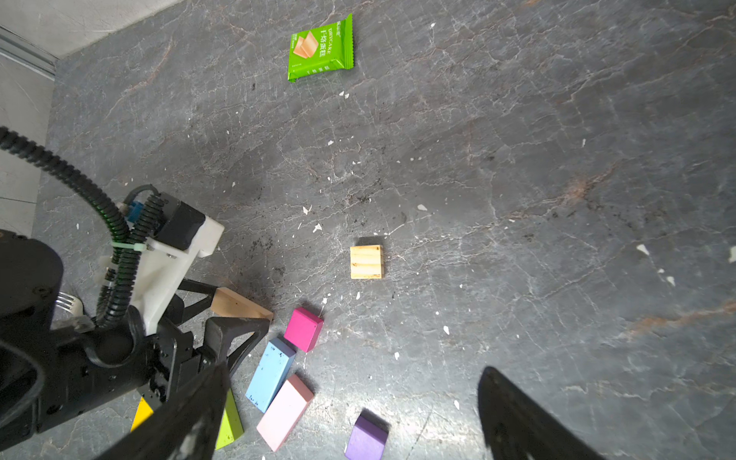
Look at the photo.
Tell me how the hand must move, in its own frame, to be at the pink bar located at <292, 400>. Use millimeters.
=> 56 millimetres left / 163 millimetres down / 92 millimetres forward
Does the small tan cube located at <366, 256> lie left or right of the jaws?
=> right
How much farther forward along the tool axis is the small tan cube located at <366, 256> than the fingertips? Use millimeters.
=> 145 millimetres
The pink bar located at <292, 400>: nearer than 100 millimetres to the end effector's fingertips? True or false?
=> false
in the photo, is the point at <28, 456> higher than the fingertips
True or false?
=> false
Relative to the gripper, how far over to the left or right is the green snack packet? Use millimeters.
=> 32 millimetres left
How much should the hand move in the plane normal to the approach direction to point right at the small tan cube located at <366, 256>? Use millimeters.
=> 15 millimetres right / 42 millimetres down
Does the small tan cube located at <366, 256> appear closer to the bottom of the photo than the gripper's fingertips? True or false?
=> false
